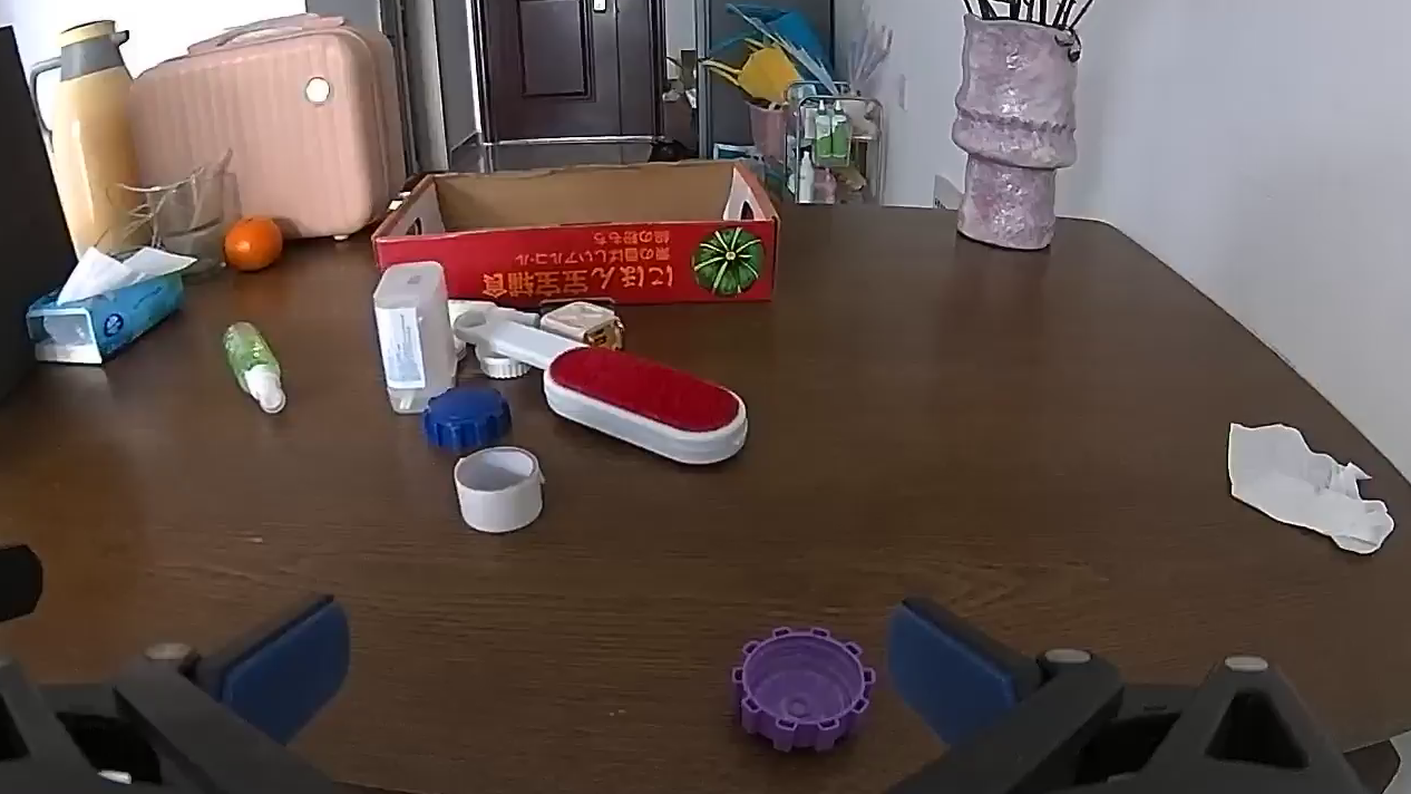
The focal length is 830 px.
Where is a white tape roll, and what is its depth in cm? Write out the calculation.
Pixel: (497, 480)
Opposite edges: (458, 498), (542, 481)
Size in pixels = sqrt((542 - 458)^2 + (498 - 481)^2) = 86 px
Actual size: about 4.4 cm
Depth = focal length * actual size / size in pixels = 830 * 4.4 / 86 = 42.5 cm
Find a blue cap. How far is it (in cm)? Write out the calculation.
Pixel: (466, 419)
Opposite edges: (424, 432), (508, 404)
Size in pixels = sqrt((508 - 424)^2 + (432 - 404)^2) = 89 px
Actual size: about 5.4 cm
Depth = focal length * actual size / size in pixels = 830 * 5.4 / 89 = 50.4 cm
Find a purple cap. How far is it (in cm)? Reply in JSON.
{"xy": [800, 686], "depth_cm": 31.0}
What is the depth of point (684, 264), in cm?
66.5
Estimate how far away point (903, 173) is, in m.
2.06
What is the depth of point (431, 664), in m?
0.34
